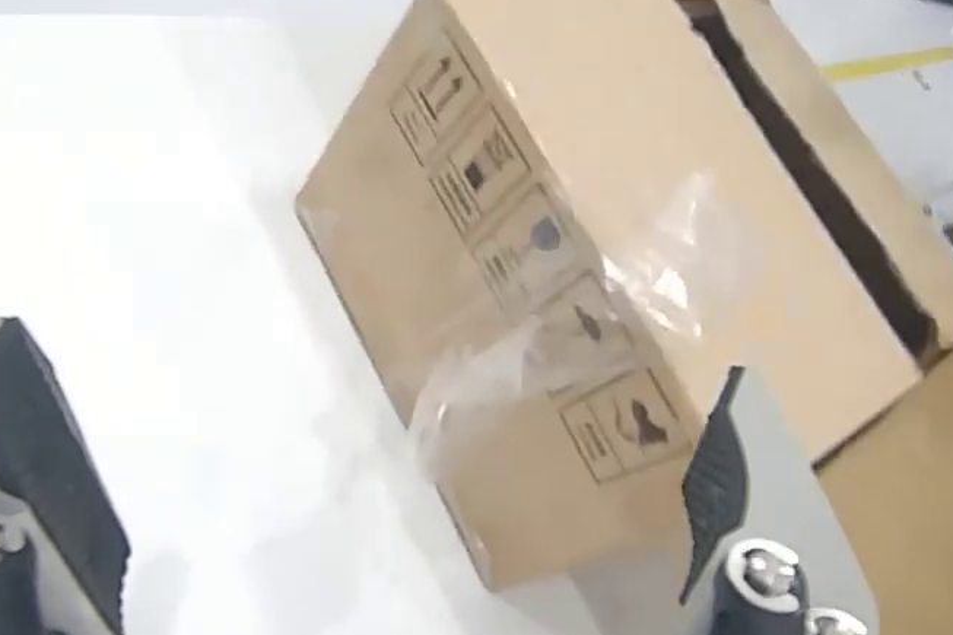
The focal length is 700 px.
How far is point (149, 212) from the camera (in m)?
0.356
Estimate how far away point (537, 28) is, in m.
0.274
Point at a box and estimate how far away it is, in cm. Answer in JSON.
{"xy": [590, 189], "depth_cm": 25.2}
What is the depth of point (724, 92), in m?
0.299
